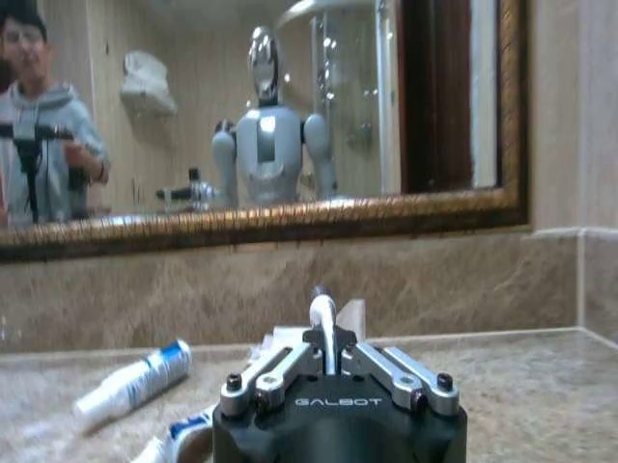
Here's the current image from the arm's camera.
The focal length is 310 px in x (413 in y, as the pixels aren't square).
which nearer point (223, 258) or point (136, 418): Point (136, 418)
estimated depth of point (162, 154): 63.3 inches
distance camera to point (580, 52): 19.6 inches
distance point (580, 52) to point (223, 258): 24.9 inches
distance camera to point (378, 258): 20.5 inches
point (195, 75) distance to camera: 62.9 inches
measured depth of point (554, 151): 19.7 inches
